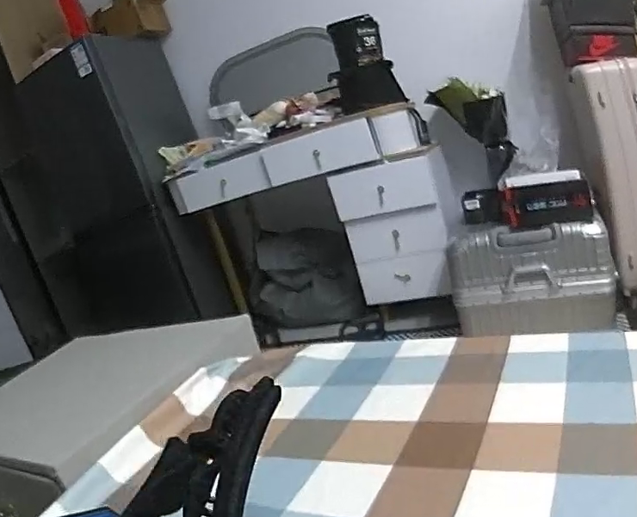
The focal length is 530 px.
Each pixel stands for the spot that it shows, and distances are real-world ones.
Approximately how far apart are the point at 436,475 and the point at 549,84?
1.866 meters

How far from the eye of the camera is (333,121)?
1.709 metres

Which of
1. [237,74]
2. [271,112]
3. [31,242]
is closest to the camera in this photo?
[271,112]

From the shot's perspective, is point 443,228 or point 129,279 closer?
point 443,228

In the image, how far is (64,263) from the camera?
236.1 cm

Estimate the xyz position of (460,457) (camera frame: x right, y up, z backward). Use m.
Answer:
(0.111, -0.142, -0.372)

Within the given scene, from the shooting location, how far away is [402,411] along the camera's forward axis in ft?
1.501

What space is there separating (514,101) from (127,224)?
160.0 centimetres

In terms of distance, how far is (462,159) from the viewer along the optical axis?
1.966m

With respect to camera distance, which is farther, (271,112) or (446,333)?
(271,112)

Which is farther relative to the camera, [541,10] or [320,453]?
[541,10]

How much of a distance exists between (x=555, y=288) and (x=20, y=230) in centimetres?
239.4

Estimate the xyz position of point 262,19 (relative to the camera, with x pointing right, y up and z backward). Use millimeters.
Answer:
(-179, 1034, -2107)

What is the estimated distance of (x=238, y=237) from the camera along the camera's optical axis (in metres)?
2.269

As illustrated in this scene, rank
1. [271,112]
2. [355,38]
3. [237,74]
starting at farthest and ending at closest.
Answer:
[237,74] → [271,112] → [355,38]

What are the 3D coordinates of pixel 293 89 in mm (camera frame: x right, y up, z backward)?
(-75, 696, -2099)

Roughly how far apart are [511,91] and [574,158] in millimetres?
335

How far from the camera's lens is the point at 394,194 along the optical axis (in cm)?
170.5

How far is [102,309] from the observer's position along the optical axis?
229.9cm

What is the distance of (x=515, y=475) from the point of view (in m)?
0.332

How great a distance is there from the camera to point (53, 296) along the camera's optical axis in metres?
2.471

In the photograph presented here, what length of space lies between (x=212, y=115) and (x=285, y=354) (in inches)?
58.53

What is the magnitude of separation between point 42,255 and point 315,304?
1415 millimetres
